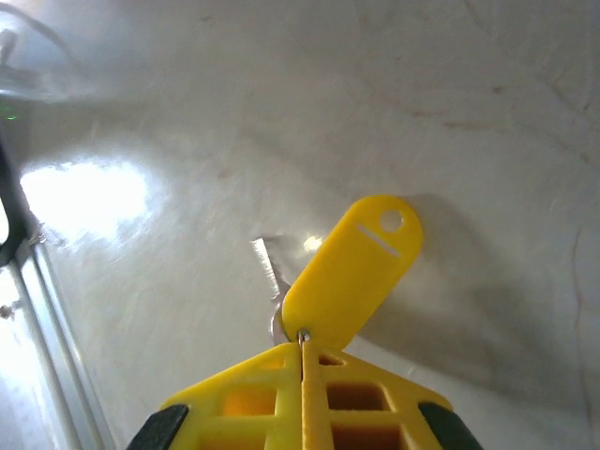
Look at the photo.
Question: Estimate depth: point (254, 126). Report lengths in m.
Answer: Approx. 0.121 metres

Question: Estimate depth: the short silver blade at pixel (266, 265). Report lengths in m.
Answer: Approx. 0.125 metres

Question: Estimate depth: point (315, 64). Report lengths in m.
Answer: Approx. 0.106 metres

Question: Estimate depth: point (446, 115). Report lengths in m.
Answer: Approx. 0.088 metres

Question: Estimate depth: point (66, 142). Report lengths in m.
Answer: Approx. 0.194 metres

